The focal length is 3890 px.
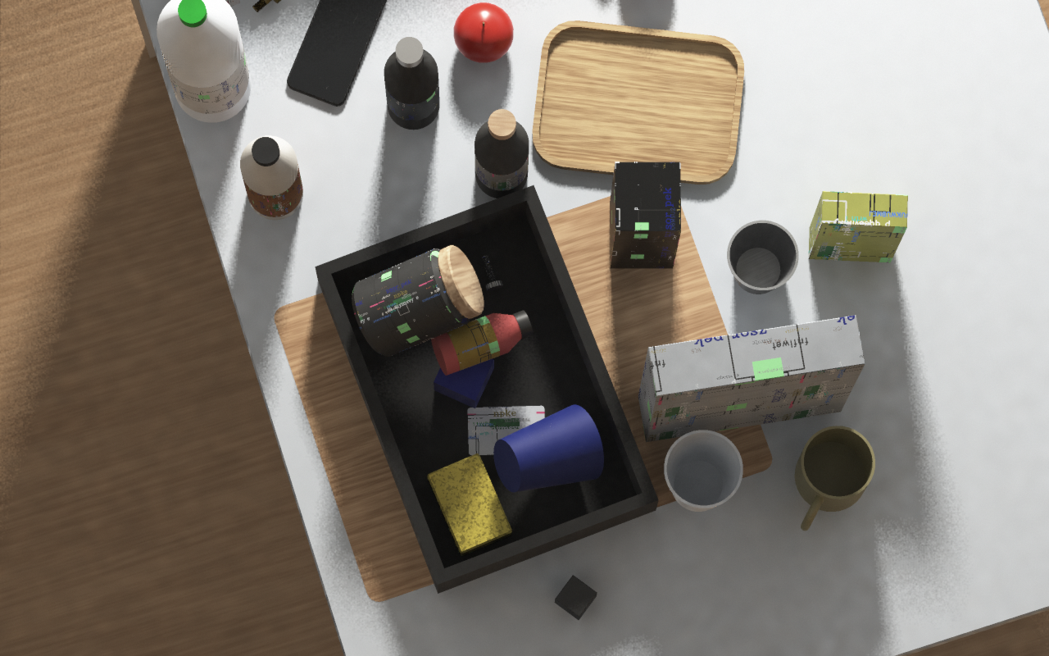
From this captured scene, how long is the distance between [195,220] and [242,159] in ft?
2.90

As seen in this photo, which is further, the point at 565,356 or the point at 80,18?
the point at 80,18

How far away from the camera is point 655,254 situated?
431.6 centimetres

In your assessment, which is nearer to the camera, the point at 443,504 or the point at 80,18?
the point at 443,504

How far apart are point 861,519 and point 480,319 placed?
48.2 centimetres

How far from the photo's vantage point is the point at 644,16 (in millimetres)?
4446

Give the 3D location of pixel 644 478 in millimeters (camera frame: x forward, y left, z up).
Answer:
(4265, -132, -165)

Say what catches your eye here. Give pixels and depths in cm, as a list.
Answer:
- jar [417,300]: 421.7 cm
- cup [762,256]: 438.8 cm

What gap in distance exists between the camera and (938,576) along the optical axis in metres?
4.32

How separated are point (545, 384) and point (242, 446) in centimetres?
82.1

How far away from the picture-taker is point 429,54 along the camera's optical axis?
14.056ft

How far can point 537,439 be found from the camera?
4251 mm

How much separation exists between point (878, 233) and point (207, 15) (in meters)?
0.77

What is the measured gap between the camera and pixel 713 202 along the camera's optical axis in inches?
173.37

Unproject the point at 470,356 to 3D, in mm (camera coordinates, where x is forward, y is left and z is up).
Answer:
(4271, 60, -31)

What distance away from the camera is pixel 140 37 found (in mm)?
5180

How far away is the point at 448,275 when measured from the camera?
421.0cm
